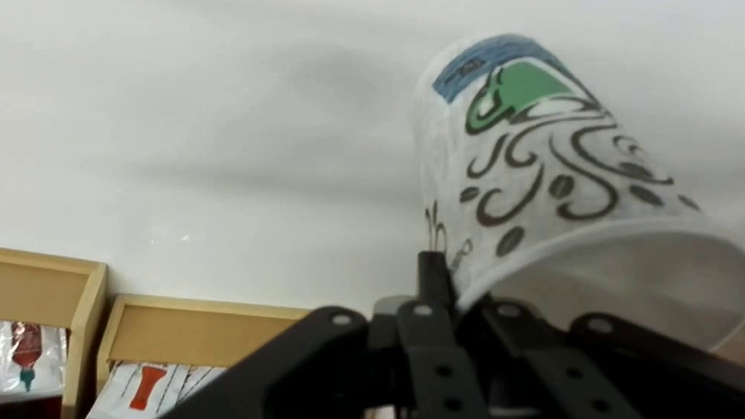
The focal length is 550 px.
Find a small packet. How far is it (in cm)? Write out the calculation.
Position in the image: (32, 343)
Opposite edges: (30, 399), (31, 323)
Apparent span = √((31 - 30)² + (399 - 323)²) = 76 px
Physical span ≈ 4.6 cm
Distance = focal length × physical span / apparent span = 550 × 4.6 / 76 = 33.3 cm
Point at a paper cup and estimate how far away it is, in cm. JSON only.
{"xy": [570, 231], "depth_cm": 12.2}
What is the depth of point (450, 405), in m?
0.090
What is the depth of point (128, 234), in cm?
34.1
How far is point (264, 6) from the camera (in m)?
0.253
